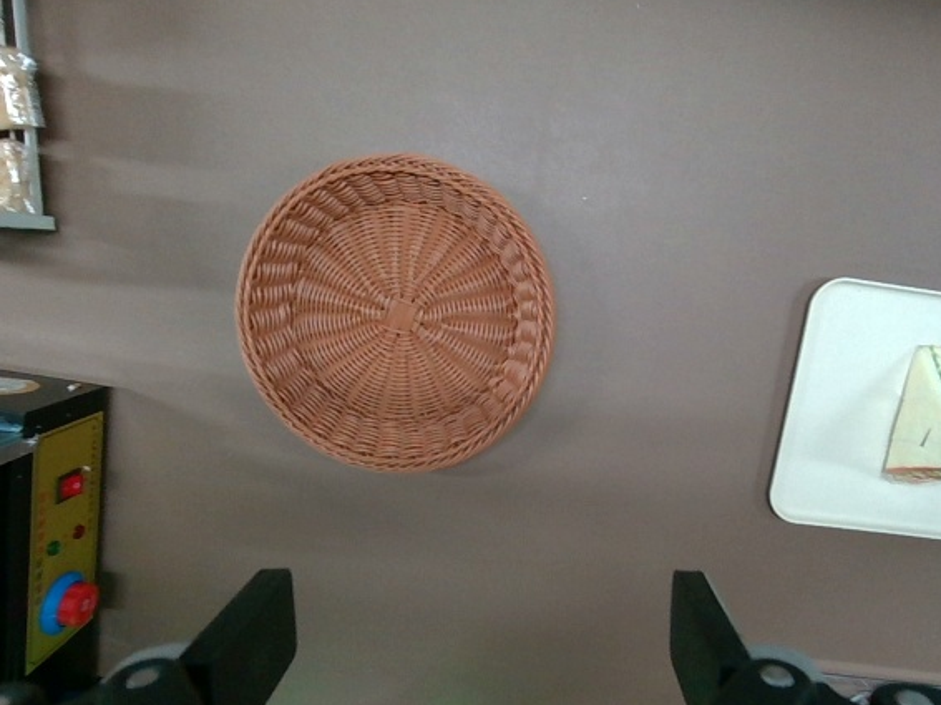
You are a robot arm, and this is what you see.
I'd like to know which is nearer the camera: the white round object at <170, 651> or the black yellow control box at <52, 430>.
The black yellow control box.
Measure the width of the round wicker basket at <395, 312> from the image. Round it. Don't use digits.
Twenty-nine centimetres.
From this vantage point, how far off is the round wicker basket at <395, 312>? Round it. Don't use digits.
Sixty-three centimetres.
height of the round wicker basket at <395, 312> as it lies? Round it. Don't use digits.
Six centimetres.
